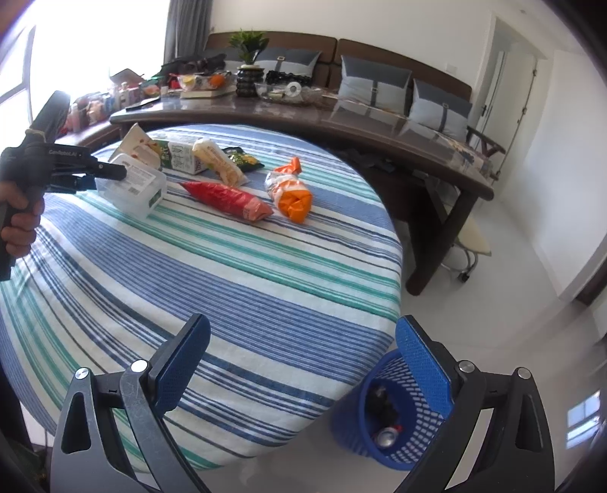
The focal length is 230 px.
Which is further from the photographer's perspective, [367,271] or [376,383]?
[376,383]

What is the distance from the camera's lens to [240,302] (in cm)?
18.4

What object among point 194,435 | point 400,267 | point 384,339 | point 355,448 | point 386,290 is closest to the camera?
point 194,435

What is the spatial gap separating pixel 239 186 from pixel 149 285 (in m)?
0.184

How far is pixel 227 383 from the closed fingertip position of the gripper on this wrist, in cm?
7.4

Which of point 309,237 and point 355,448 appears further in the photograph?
point 355,448

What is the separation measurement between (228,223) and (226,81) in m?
0.779

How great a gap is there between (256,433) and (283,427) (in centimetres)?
1.8

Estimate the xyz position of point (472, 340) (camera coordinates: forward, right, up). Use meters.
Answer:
(0.685, 0.666, -0.349)

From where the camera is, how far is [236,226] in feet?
0.813

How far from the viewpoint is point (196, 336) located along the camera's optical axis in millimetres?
95

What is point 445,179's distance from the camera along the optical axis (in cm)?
50.6

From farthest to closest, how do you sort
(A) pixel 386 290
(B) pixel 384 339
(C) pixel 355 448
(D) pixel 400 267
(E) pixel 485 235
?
(E) pixel 485 235 → (C) pixel 355 448 → (D) pixel 400 267 → (A) pixel 386 290 → (B) pixel 384 339

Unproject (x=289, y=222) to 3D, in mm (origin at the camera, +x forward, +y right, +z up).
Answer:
(267, -13, 33)

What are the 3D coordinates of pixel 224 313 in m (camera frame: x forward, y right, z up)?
(0.173, -0.060, -0.049)

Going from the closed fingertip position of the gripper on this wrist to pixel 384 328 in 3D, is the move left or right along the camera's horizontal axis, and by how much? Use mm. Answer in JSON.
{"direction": "right", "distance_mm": 70}

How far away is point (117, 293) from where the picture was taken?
0.524ft

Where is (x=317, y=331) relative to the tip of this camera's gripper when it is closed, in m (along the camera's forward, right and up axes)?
(0.047, 0.012, -0.027)

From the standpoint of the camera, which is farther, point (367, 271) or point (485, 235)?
point (485, 235)

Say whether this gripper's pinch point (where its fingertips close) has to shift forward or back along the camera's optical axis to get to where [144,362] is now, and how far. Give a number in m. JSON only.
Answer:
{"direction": "back", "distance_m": 0.063}

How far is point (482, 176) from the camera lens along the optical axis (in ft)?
1.783

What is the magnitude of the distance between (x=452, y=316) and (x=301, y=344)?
858 millimetres

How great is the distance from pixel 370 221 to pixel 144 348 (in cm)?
28.6

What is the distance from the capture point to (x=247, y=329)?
0.549ft

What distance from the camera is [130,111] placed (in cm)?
55.6

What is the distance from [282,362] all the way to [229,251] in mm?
118

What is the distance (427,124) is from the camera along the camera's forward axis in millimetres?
1474
